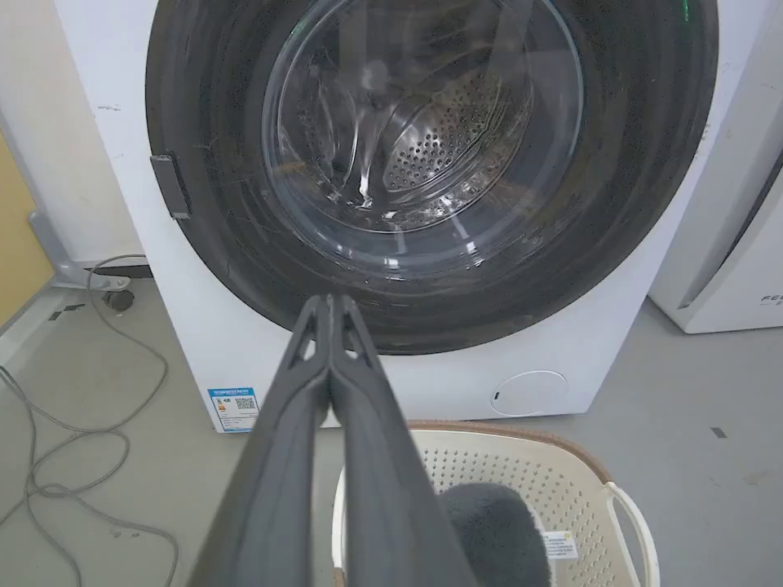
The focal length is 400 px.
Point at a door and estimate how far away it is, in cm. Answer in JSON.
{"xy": [212, 147], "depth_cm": 36.5}
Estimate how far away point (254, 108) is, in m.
0.373
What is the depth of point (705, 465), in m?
0.573
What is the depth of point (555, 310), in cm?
44.6
